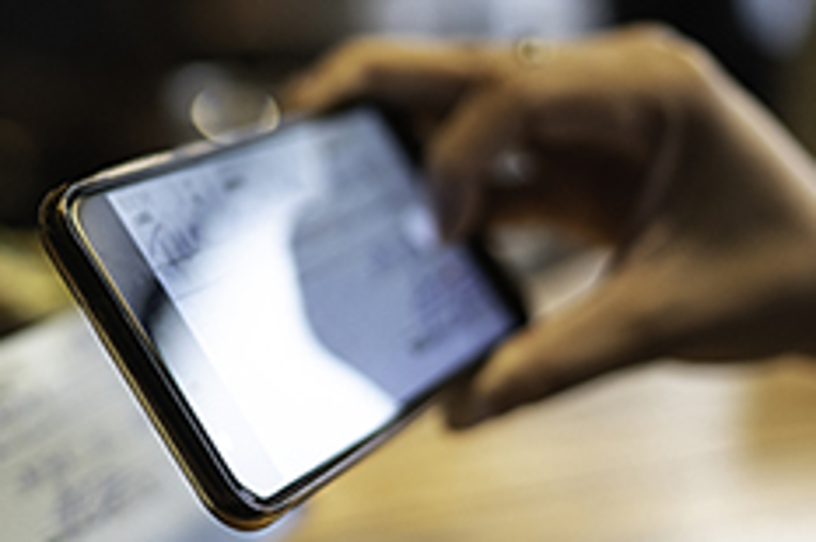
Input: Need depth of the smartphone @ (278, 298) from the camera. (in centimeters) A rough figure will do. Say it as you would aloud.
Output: forty-six centimetres
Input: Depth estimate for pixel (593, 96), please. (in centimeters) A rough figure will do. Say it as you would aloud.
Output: fifty-six centimetres
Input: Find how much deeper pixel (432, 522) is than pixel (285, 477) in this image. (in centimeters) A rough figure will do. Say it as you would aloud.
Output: nineteen centimetres
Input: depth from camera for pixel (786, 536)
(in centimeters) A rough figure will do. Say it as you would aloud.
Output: sixty-one centimetres
